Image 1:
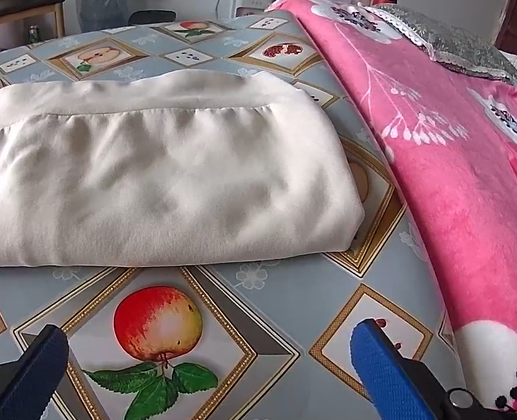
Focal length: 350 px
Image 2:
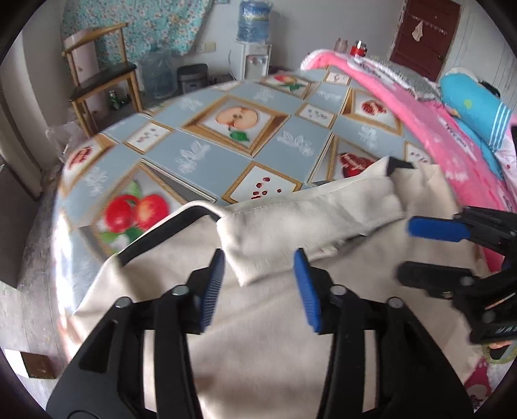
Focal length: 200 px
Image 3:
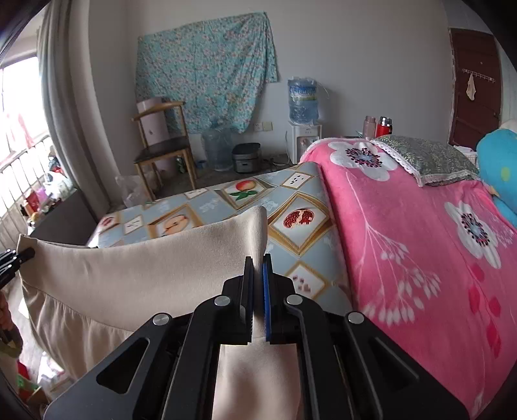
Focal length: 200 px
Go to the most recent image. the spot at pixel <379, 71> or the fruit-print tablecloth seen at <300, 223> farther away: The spot at pixel <379, 71>.
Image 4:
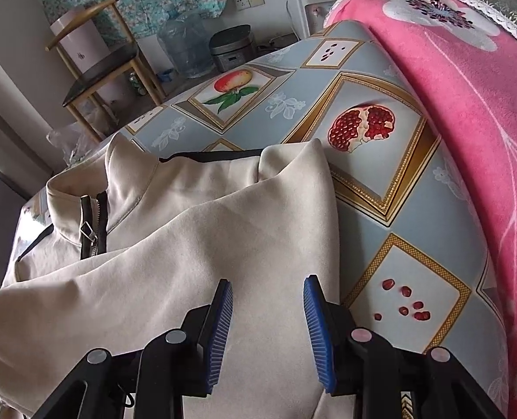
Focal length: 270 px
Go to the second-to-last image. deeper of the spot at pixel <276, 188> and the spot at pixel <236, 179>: The spot at pixel <236, 179>.
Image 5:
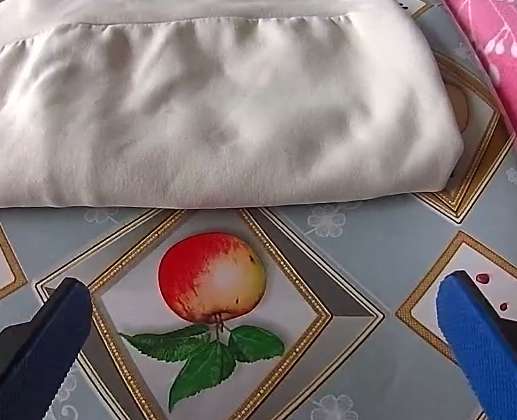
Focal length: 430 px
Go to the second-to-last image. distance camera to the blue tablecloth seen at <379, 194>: 0.18 meters.
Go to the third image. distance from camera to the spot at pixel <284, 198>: 0.47 meters.
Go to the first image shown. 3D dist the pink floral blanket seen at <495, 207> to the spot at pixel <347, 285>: 0.21 meters.
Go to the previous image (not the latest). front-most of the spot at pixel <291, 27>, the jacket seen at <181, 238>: The jacket seen at <181, 238>.
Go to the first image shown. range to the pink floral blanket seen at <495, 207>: 0.31 meters.
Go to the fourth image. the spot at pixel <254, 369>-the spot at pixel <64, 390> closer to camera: The spot at pixel <64, 390>.
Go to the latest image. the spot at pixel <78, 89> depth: 0.26 meters.
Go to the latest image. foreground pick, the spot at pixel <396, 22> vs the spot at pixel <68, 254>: The spot at pixel <68, 254>.
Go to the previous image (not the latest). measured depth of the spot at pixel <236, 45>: 1.20 meters.
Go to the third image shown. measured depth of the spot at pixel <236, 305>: 0.08 meters.
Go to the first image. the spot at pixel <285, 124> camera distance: 0.34 meters.
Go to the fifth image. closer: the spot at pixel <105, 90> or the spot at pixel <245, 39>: The spot at pixel <105, 90>.
